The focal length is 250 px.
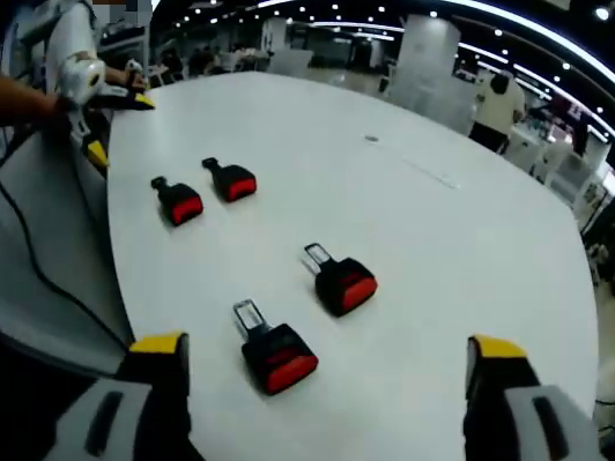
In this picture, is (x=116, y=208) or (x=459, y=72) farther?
(x=459, y=72)

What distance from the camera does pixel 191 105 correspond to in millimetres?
792

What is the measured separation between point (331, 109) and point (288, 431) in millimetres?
893

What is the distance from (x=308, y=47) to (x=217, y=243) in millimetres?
6031

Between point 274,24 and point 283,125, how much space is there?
566.0 centimetres

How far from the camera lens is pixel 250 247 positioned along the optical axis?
28.2 cm

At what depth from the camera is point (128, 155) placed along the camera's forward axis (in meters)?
0.457

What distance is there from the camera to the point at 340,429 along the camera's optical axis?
14.5cm

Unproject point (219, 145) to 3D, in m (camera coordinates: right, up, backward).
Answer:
(-0.198, 0.190, -0.496)

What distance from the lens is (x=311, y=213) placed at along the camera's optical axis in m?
0.340

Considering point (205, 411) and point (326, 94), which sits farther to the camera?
point (326, 94)

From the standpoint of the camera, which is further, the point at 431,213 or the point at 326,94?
the point at 326,94

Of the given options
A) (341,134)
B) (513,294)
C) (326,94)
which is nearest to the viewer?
(513,294)

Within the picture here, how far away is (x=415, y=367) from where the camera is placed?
0.185 meters

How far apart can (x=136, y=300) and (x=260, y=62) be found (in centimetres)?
469.5

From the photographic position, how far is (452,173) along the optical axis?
51.4 centimetres

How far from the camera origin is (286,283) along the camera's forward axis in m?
0.250

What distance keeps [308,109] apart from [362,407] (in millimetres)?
833

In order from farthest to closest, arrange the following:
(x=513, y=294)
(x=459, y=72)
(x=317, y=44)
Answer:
(x=317, y=44)
(x=459, y=72)
(x=513, y=294)

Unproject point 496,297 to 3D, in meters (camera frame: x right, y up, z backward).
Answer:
(0.252, -0.091, -0.247)

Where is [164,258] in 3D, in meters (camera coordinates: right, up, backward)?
(-0.171, -0.033, -0.255)

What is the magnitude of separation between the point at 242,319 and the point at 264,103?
2.669 ft

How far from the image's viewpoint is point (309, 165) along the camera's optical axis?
445 mm
